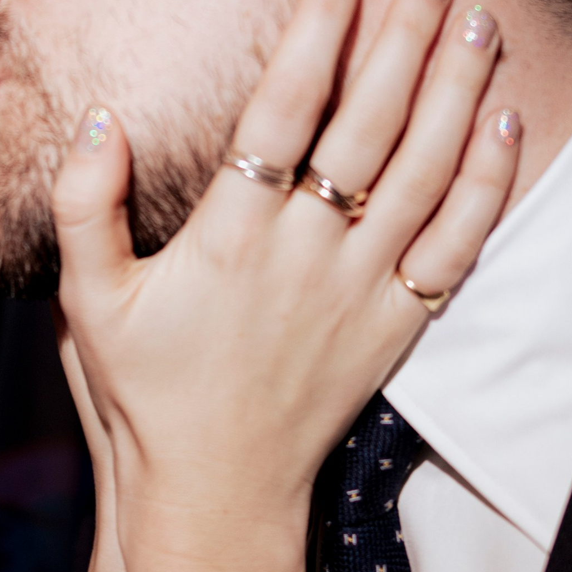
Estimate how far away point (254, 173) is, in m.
0.658
